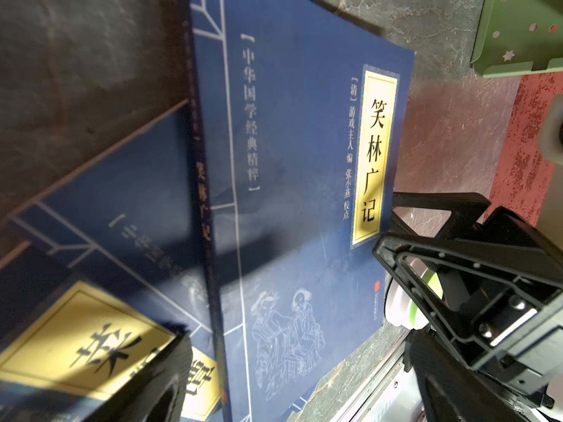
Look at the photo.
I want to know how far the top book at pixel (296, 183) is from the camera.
4.3 in
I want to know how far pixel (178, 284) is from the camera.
3.9 in
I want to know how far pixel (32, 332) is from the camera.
3.0 in
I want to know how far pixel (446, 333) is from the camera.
5.1 in
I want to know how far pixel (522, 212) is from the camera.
19.5 in
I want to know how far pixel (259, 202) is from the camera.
4.0 in
